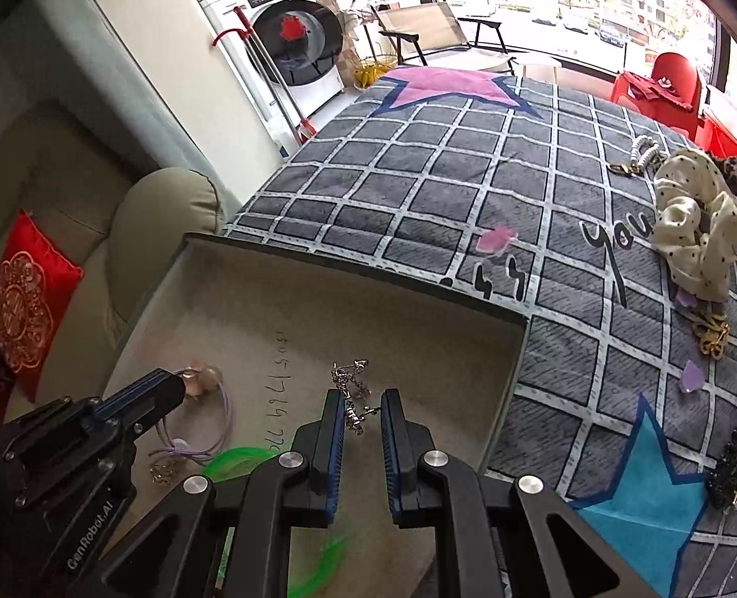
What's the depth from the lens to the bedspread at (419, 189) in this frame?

19.7 centimetres.

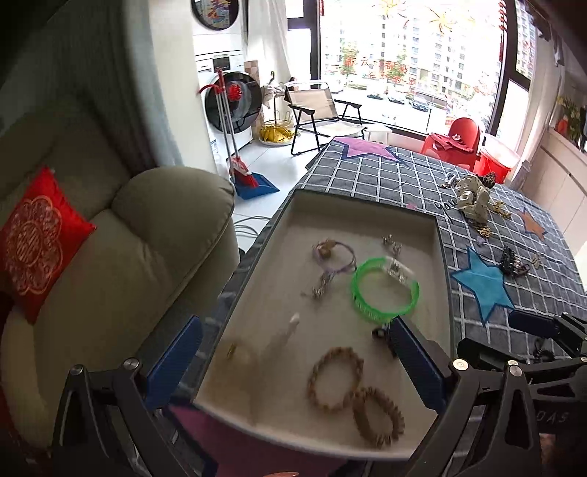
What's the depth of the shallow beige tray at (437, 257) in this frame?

24.9 centimetres.

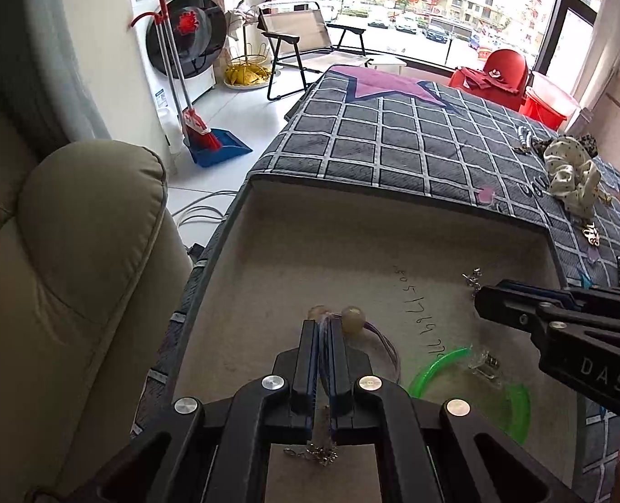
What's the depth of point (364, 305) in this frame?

15.1 centimetres.

